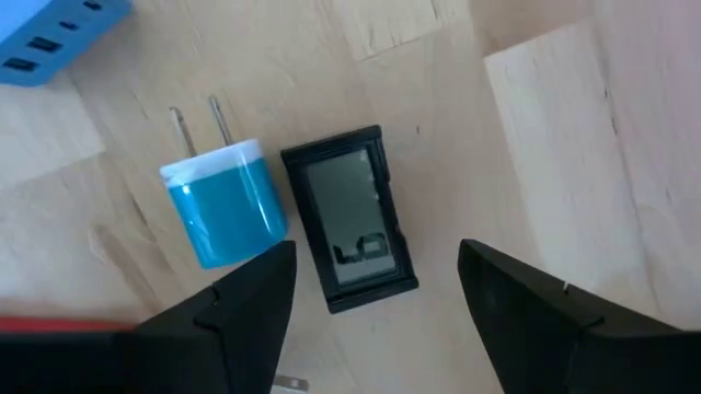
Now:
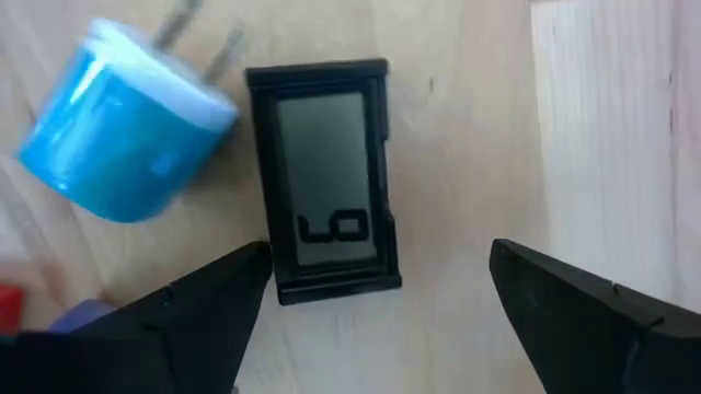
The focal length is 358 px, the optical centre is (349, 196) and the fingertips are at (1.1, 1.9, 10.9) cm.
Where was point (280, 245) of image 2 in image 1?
[324, 270]
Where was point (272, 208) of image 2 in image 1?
[314, 246]
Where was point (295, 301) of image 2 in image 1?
[340, 310]
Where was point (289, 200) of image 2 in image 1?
[325, 236]
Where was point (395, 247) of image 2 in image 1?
[409, 258]
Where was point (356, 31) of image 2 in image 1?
[355, 100]
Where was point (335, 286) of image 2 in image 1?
[368, 293]
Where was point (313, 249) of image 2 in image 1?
[348, 268]
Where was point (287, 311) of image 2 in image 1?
[335, 318]
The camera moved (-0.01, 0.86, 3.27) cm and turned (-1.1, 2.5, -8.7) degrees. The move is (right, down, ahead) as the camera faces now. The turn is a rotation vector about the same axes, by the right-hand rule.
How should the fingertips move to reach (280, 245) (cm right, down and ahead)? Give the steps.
In image 1: (324, 270)
Lens distortion: small
Corrected for the turn = (324, 270) rotated by (1.1, -2.5, 8.7) degrees = (298, 257)
Parallax in x = 298 − 280 = 18 px
Pixels from centre = 298 − 349 = -51 px
Depth = (focal length × move right − pixels from centre × move ahead) ÷ parallax = (358 × (-0.01) − (-51) × 3.27) ÷ 18 = (-3.58 − (-166.77)) ÷ 18 = 163.19 ÷ 18 = 9.1 cm
Right of the camera = (x − centre x) × depth ÷ focal length = (280 − 349) × 9.1 ÷ 358 = -1.8 cm
Down from the camera = (y − centre y) × depth ÷ focal length = (245 − 196) × 9.1 ÷ 358 = 1.2 cm
Offset = (right, down, depth) − fingertips = (-1.8, 1.2, 9.1) − (1.1, 1.9, 10.9) = (-2.9, -0.7, -1.8) cm
Would the fingertips close on that exact spot? maybe
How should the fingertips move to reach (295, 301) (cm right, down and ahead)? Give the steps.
In image 1: (340, 310)
Lens distortion: small
Corrected for the turn = (340, 310) rotated by (1.1, -2.5, 8.7) degrees = (308, 299)
Parallax in x = 308 − 295 = 13 px
Pixels from centre = 308 − 349 = -41 px
Depth = (focal length × move right − pixels from centre × move ahead) ÷ parallax = (358 × (-0.01) − (-41) × 3.27) ÷ 13 = (-3.58 − (-134.07)) ÷ 13 = 130.49 ÷ 13 = 10.0 cm
Right of the camera = (x − centre x) × depth ÷ focal length = (295 − 349) × 10.0 ÷ 358 = -1.5 cm
Down from the camera = (y − centre y) × depth ÷ focal length = (301 − 196) × 10.0 ÷ 358 = 2.9 cm
Offset = (right, down, depth) − fingertips = (-1.5, 2.9, 10.0) − (1.1, 1.9, 10.9) = (-2.6, 1.0, -0.9) cm
Would the fingertips close on that exact spot? maybe
